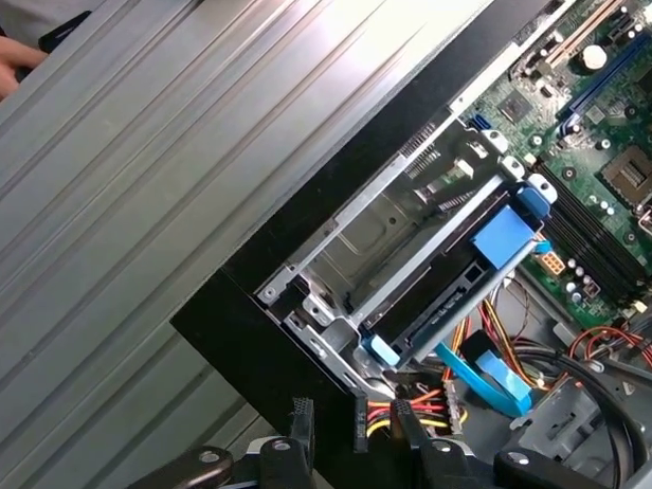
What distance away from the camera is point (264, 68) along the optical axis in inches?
14.51

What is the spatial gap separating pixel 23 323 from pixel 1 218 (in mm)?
94

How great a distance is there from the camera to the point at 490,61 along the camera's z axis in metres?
0.194

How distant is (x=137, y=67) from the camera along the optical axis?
36.8cm

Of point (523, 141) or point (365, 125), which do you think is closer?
point (365, 125)

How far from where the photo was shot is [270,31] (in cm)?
36.9

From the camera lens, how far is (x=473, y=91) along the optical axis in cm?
19.8

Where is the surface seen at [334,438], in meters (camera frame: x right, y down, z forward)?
(0.004, 0.088, 0.187)

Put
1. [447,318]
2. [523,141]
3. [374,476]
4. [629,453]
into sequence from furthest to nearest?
[523,141]
[629,453]
[447,318]
[374,476]

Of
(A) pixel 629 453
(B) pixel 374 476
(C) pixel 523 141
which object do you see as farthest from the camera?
(C) pixel 523 141

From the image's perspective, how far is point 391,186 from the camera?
1.181ft

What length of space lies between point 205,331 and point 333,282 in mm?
180

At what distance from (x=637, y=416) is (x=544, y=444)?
0.063 m

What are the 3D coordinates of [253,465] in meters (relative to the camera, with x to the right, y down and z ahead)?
(-0.018, 0.055, 0.102)

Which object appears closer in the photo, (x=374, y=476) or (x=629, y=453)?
(x=374, y=476)

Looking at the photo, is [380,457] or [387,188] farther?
[387,188]

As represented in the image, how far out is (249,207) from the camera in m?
0.366

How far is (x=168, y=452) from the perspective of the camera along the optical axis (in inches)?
14.16

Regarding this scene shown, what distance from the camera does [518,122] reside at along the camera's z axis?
0.348m

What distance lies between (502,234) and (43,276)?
372mm

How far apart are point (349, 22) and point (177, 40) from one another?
0.152 m

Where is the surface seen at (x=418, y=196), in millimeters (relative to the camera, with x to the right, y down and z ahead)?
(79, -41, 357)

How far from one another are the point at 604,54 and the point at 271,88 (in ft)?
0.918
